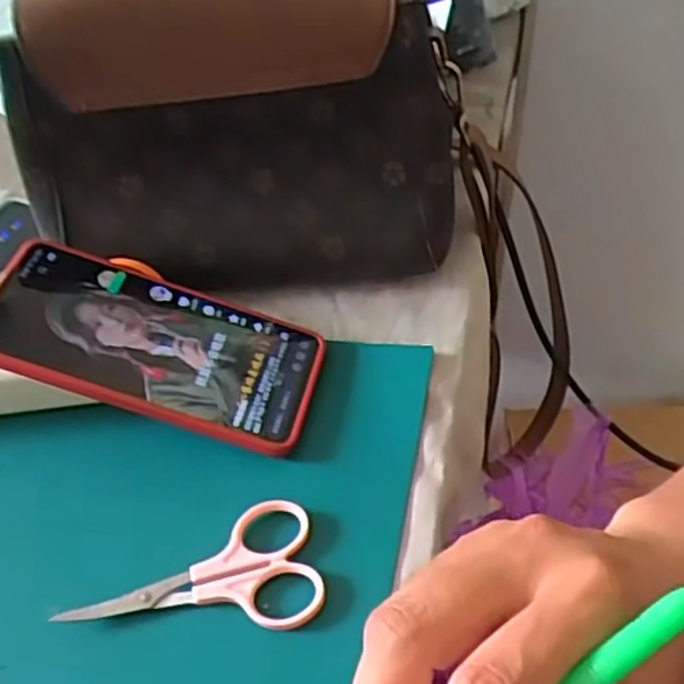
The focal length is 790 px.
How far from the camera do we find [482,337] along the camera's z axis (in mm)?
449

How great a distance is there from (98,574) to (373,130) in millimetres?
256

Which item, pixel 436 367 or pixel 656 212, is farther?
pixel 656 212

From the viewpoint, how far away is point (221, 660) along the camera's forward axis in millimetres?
348

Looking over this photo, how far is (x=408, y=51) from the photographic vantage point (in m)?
0.395

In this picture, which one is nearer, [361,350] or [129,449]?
[129,449]

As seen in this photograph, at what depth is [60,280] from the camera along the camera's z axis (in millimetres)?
417

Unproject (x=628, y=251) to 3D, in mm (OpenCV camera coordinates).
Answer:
(379, -119, 1022)

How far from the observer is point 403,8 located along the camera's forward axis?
37.5cm

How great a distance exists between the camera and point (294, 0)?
0.368m

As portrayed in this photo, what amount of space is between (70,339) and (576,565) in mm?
277

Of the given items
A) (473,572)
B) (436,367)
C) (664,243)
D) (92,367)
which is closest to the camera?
(473,572)

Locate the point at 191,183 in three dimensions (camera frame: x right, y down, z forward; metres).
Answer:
(-0.080, -0.085, 0.427)

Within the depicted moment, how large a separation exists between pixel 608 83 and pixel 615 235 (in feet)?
0.749

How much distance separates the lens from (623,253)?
1.027 metres

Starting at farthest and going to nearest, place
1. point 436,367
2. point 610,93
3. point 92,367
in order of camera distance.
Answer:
point 610,93 > point 436,367 > point 92,367

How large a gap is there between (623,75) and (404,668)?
82.9cm

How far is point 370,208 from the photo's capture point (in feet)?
1.440

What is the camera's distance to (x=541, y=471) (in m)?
0.906

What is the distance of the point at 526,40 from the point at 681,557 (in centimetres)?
59.9

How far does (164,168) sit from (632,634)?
328 mm

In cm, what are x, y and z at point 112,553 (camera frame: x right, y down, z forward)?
(-10.5, 9.7, 37.1)
